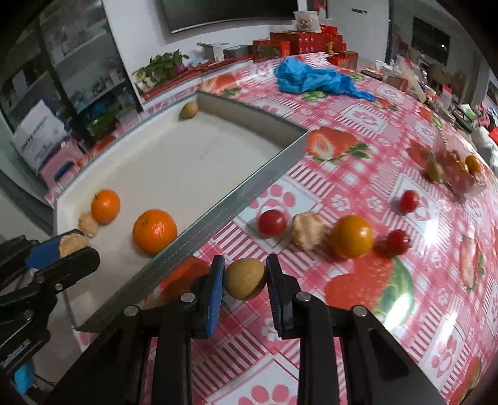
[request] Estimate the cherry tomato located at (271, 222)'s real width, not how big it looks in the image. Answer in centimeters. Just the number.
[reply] 2.2
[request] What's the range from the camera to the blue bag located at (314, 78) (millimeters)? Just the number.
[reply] 280
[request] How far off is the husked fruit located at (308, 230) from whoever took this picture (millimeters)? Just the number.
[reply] 134
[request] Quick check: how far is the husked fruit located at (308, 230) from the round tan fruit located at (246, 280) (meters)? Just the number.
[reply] 0.062
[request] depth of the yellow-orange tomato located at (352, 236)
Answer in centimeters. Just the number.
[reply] 11.8
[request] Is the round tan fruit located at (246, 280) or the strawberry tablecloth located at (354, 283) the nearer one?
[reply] round tan fruit
